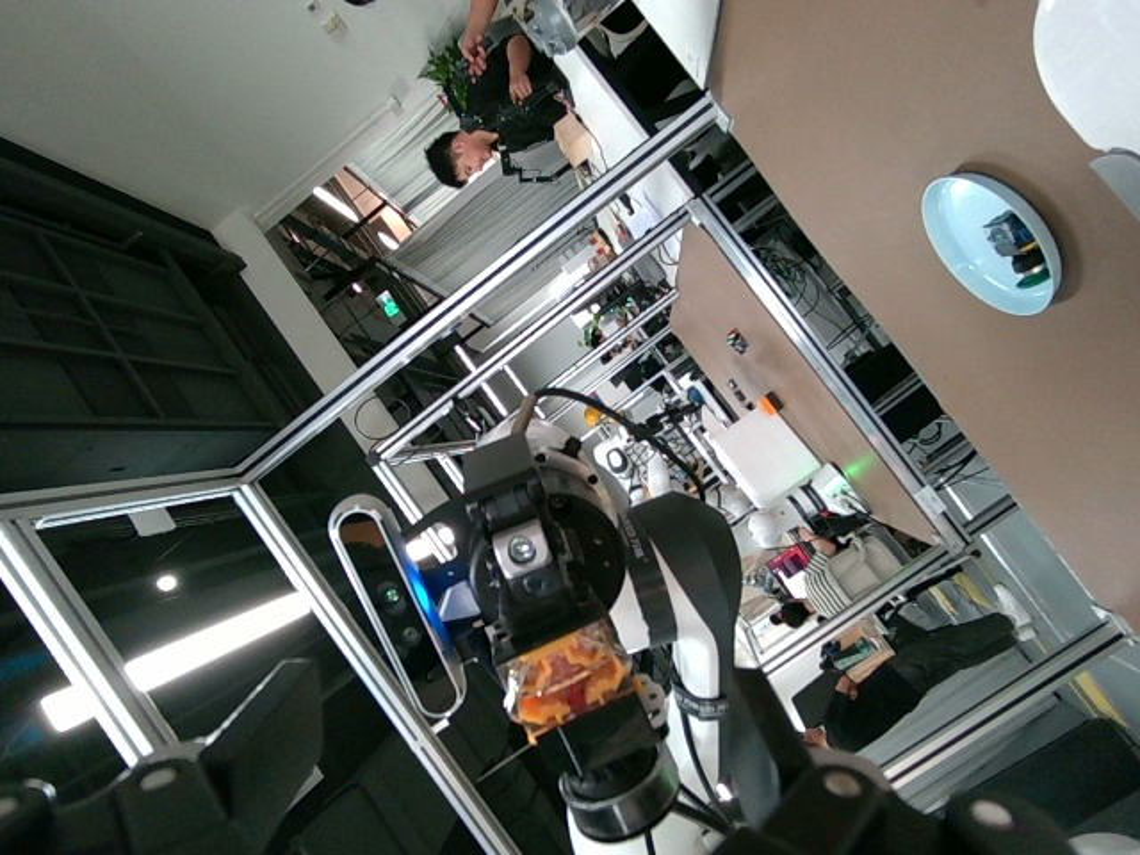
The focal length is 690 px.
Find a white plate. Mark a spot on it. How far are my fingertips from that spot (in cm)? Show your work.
Where the fingertips would meet: pixel (529, 681), depth ≈ 16.4 cm
White plate: pixel (959, 203), depth ≈ 75.8 cm
Forward = object depth − fingertip depth = 75.8 − 16.4 = 59.4 cm
Right of the fingertips ≈ 43.7 cm
Down from the fingertips ≈ -31.1 cm
Distance = √(forward² + right² + down²) = √(59.4² + 43.7² + (-31.1)²) = 80.0 cm
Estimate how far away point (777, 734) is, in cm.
11.8
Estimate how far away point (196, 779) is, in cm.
10.6
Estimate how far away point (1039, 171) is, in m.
0.64
